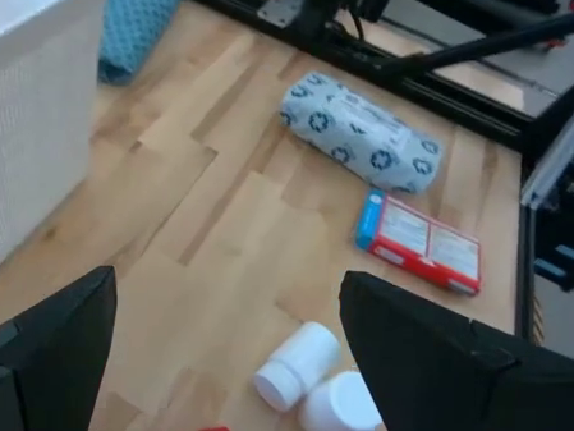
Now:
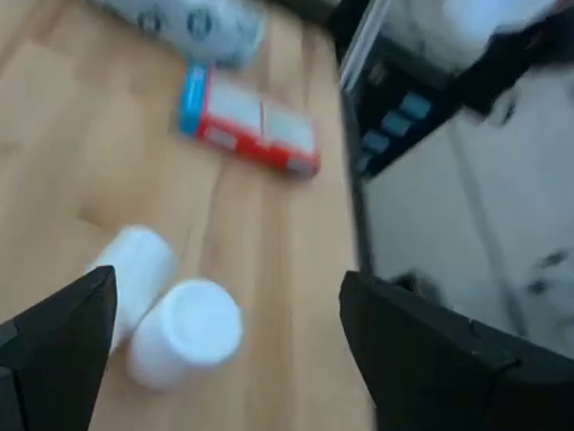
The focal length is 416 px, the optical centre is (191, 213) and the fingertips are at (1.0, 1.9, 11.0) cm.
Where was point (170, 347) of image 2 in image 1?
[334, 415]
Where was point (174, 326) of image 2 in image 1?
[338, 401]
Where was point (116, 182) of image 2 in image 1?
[303, 284]
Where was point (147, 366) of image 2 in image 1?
[318, 427]
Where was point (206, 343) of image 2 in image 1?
[360, 415]
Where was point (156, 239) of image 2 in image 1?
[329, 334]
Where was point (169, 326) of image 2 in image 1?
[334, 401]
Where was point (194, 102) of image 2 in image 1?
[370, 225]
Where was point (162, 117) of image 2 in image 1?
[344, 233]
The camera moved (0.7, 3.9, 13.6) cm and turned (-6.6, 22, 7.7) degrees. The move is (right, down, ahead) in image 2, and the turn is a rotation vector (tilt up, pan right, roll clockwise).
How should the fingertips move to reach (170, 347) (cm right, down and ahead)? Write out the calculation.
Same point in image 1: (334, 415)
Lens distortion: small, but there's too little parallax to triangulate reliably
Depth by eye: about 17.8 cm
Right of the camera = (x - centre x) * depth / focal length = (170 - 191) * 17.8 / 416 = -0.9 cm
Down from the camera = (y - centre y) * depth / focal length = (347 - 213) * 17.8 / 416 = 5.7 cm
From the fingertips = (right, down, depth) - fingertips = (-0.9, 5.7, 17.8) - (1.0, 1.9, 11.0) = (-1.9, 3.8, 6.8) cm
Between the fingers? no
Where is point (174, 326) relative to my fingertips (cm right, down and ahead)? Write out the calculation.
Same point in image 1: (338, 401)
Lens distortion: small, but there's too little parallax to triangulate reliably
Depth by eye: about 18.0 cm
Right of the camera = (x - centre x) * depth / focal length = (174 - 191) * 18.0 / 416 = -0.7 cm
Down from the camera = (y - centre y) * depth / focal length = (326 - 213) * 18.0 / 416 = 4.9 cm
From the fingertips = (right, down, depth) - fingertips = (-0.7, 4.9, 18.0) - (1.0, 1.9, 11.0) = (-1.7, 3.0, 7.0) cm
Between the fingers? no
